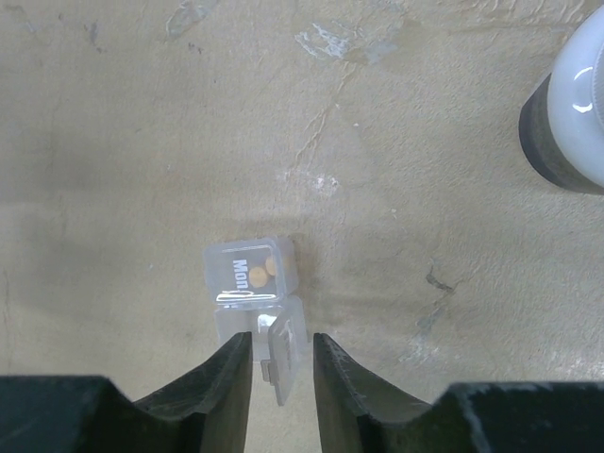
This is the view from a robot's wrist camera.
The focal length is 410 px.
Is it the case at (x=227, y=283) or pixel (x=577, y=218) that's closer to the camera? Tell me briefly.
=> Going with pixel (x=577, y=218).
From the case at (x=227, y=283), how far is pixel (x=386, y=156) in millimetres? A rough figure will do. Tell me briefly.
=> ~90 millimeters
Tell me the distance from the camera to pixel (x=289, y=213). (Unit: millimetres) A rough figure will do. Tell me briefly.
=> It's about 197 millimeters away.
